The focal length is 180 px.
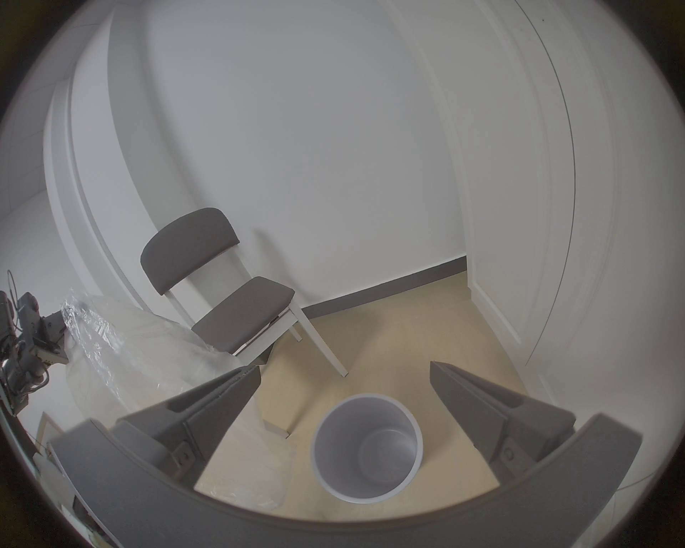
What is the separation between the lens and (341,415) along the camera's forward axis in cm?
37.2

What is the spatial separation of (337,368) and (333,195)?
0.685 metres

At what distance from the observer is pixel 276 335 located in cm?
48.2

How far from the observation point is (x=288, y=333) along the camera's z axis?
105.2cm

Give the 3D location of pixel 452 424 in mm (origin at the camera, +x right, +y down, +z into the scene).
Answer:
(317, 426, 386)

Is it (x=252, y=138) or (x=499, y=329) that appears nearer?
(x=499, y=329)

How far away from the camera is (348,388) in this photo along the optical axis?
24.81 inches

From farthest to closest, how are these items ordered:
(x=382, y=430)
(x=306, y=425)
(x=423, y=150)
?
(x=423, y=150) > (x=306, y=425) > (x=382, y=430)

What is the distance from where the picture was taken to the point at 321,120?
0.571 metres

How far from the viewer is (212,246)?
620 mm

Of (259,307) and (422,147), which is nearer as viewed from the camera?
(259,307)

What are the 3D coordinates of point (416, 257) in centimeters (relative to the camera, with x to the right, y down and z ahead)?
(35.8, -8.5, 84.9)

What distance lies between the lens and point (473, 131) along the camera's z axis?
0.293 metres

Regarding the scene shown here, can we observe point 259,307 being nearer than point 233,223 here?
Yes

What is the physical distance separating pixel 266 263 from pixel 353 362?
2.084 ft

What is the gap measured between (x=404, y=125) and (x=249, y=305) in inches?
33.10

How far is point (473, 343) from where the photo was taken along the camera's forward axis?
558mm

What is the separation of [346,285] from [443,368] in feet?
2.877

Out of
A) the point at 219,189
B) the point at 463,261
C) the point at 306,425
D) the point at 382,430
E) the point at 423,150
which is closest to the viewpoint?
the point at 382,430

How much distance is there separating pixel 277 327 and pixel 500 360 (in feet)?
2.345

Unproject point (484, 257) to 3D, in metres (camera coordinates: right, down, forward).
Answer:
(0.433, -0.054, 0.475)

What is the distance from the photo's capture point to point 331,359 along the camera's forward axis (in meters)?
0.631

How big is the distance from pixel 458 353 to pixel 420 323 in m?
0.211
